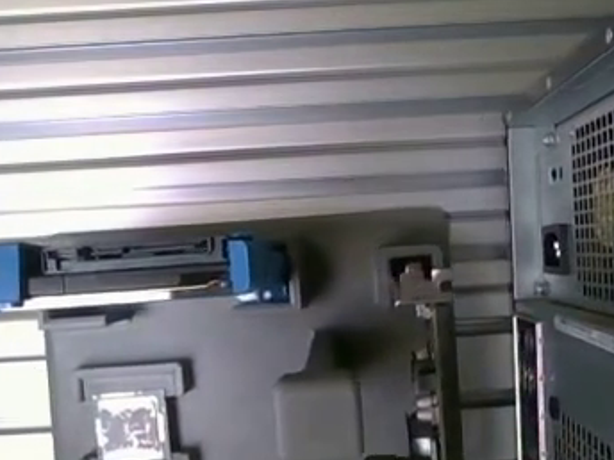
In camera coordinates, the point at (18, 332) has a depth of 15.2 in.
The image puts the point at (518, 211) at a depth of 14.4 in.
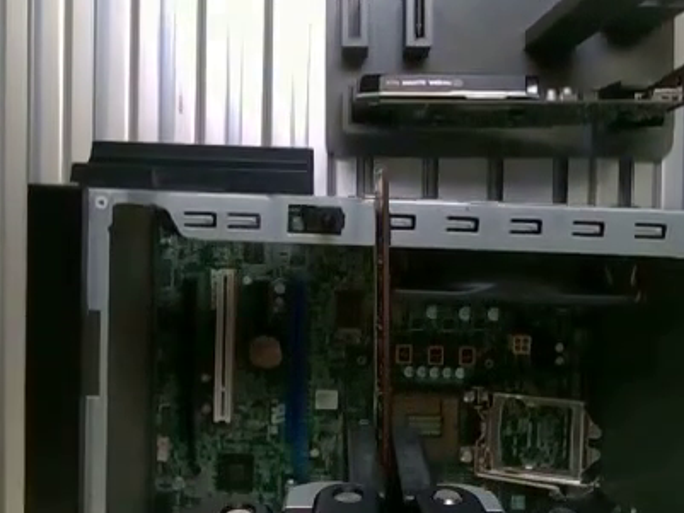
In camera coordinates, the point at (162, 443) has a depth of 15.5 in.
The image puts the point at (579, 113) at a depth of 13.5 in.
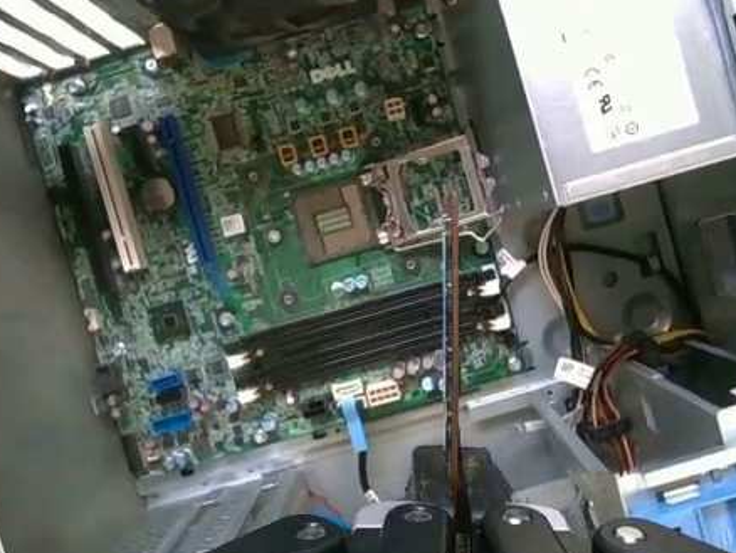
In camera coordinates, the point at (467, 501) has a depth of 5.3 in.
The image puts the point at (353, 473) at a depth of 16.4 in.
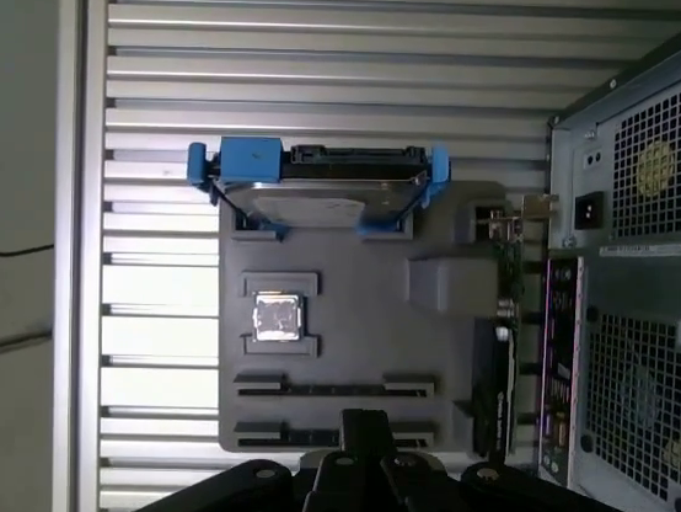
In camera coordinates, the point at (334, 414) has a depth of 14.2 in.
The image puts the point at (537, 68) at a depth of 15.1 in.
